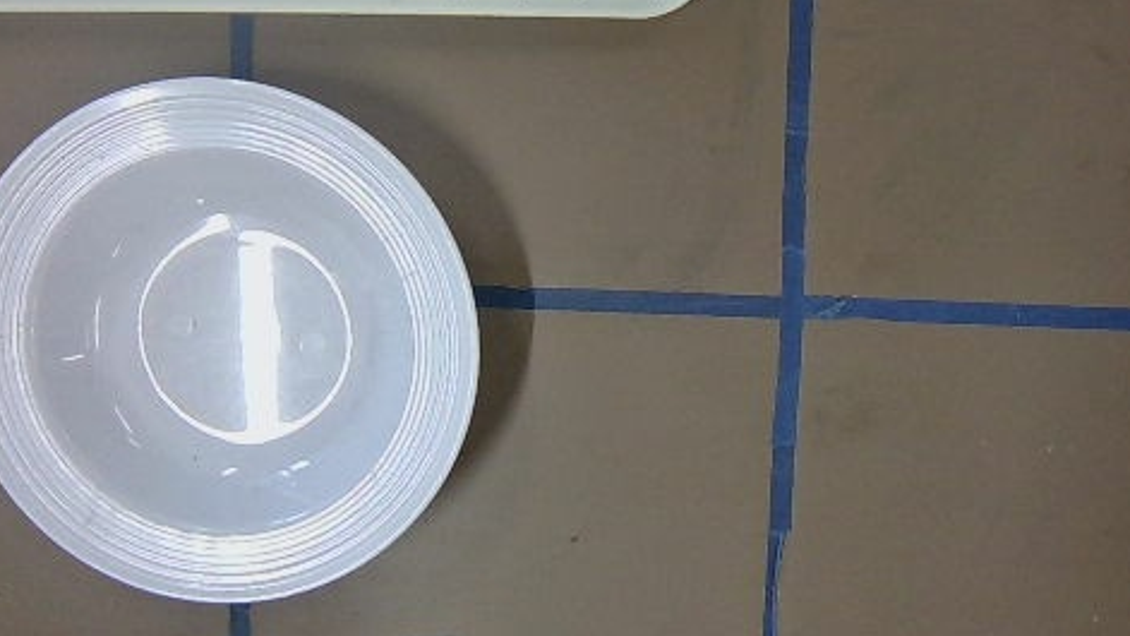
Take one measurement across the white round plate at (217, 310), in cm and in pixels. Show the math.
Physical span ≈ 22.1 cm
Edges: (215, 80), (215, 601)
Span in pixels = 601 - 80 = 521 px
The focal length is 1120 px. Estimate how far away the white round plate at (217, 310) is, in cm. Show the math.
Distance from the camera = focal length · physical span / span in pixels = 1120 · 22.1 / 521 = 47.5 cm
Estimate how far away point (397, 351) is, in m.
0.48
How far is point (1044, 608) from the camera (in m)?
0.51
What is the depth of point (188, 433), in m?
0.50
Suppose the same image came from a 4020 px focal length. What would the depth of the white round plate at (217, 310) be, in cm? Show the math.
Distance from the camera = focal length · physical span / span in pixels = 4020 · 22.1 / 521 = 170.5 cm
